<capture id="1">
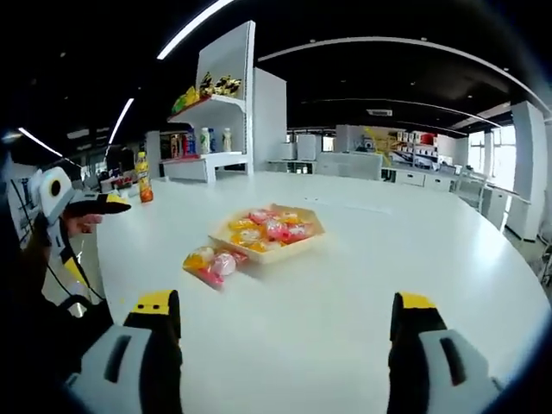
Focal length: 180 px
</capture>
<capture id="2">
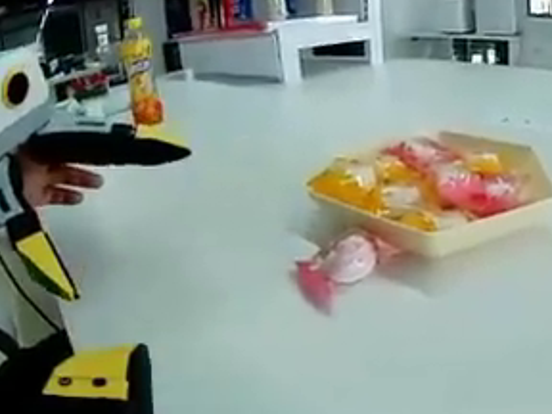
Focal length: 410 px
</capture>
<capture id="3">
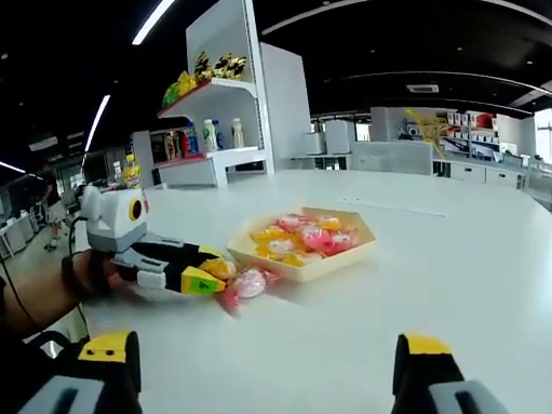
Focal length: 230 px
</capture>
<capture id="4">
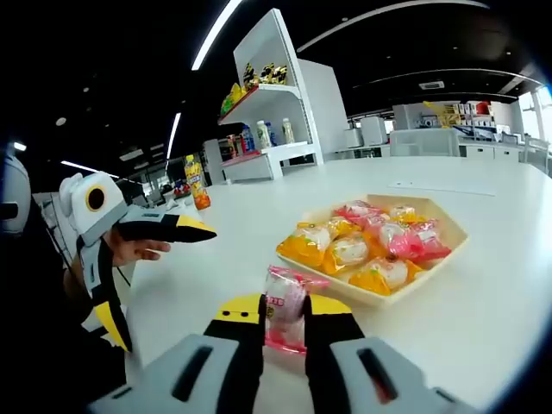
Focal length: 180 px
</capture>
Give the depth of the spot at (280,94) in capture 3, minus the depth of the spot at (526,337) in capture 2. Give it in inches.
108 inches.
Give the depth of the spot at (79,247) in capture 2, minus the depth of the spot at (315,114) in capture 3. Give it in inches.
-217 inches.
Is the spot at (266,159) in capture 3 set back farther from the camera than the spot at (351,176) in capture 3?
Yes.
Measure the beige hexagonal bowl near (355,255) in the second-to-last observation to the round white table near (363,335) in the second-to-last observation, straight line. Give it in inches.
About 4 inches.
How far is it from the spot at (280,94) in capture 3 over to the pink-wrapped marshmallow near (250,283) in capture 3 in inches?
About 124 inches.
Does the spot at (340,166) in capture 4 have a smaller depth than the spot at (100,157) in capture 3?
Yes.
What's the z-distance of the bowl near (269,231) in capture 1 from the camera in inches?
About 11 inches.
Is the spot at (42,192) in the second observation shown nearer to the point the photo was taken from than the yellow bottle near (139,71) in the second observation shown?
Yes.
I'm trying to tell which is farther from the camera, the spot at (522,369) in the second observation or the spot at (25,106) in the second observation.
The spot at (25,106) in the second observation.
